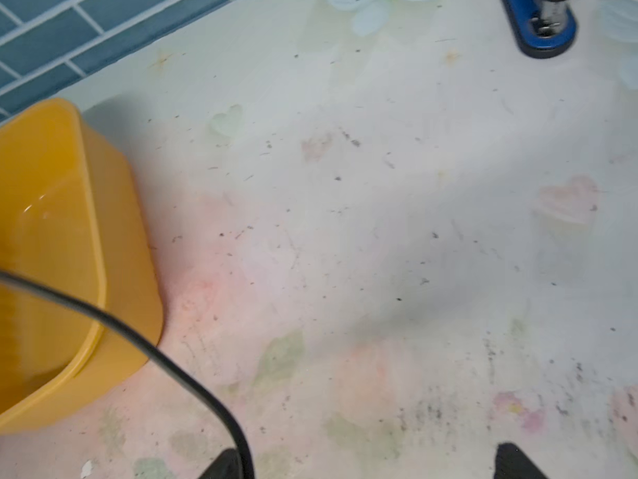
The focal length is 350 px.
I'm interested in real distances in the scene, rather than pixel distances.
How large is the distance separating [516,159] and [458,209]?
0.053 metres

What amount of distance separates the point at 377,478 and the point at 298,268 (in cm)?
14.1

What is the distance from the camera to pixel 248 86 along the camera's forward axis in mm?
361

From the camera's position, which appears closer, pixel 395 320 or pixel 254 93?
pixel 395 320

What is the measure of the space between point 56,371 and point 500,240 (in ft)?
1.196

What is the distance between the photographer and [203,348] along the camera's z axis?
0.907 ft

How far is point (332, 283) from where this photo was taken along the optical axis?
0.255 metres

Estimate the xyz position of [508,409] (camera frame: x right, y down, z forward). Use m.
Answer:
(0.110, 0.092, 0.186)

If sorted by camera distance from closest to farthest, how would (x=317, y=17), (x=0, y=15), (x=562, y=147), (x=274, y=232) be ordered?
(x=562, y=147)
(x=274, y=232)
(x=317, y=17)
(x=0, y=15)

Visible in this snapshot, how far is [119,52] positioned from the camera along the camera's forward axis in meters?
0.491

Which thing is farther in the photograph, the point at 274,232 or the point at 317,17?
the point at 317,17

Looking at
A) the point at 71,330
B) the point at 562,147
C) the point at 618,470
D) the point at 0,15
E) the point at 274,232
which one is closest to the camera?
the point at 618,470

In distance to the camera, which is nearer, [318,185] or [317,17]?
[318,185]

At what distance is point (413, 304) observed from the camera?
0.228 metres

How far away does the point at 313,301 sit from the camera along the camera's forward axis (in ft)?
0.841

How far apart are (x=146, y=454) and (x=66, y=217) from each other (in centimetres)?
23.5

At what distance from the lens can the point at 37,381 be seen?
0.319m

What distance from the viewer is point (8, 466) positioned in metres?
0.306

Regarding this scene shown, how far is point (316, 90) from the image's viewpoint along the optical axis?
0.328 metres

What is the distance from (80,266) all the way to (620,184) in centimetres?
43.6

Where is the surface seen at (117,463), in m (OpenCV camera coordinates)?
(-0.145, 0.154, 0.270)

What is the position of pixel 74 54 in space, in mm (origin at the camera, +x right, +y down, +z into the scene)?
(-293, -208, 488)

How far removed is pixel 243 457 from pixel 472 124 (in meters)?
0.276
